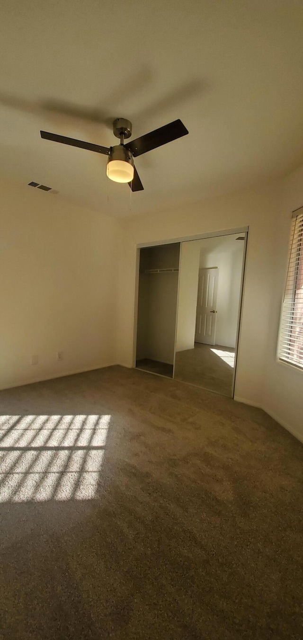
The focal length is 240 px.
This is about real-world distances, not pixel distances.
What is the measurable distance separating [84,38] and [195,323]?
3.51 m

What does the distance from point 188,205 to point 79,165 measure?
1570 millimetres

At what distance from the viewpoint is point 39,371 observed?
3.41m

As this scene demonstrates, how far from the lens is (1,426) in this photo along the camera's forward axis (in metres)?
2.24

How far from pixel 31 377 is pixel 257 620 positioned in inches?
126

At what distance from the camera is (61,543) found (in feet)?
3.97

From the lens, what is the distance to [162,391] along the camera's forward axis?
3227 millimetres

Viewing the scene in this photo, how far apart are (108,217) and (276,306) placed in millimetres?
2984

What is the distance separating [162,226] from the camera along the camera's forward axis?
3.70 metres

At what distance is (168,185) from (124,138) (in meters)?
1.02

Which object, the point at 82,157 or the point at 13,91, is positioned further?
the point at 82,157

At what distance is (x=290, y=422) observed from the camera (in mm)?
2375

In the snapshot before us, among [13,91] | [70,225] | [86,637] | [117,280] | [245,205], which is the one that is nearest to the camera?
[86,637]

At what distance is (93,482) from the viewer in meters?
1.61

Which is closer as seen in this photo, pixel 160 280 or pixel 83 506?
pixel 83 506

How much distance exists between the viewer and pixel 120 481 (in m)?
1.62

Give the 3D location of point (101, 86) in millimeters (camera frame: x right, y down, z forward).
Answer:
(-328, -1533, 1566)

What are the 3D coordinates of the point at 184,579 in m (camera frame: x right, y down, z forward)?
(0.15, 1.16, 1.07)

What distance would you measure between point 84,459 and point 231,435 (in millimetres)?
1334

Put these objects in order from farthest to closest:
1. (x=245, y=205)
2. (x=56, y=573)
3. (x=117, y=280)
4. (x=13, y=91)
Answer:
(x=117, y=280) → (x=245, y=205) → (x=13, y=91) → (x=56, y=573)

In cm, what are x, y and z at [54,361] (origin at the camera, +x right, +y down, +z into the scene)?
(-146, 63, 356)

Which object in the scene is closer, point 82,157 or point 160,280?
point 82,157

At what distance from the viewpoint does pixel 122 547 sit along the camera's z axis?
47.0 inches
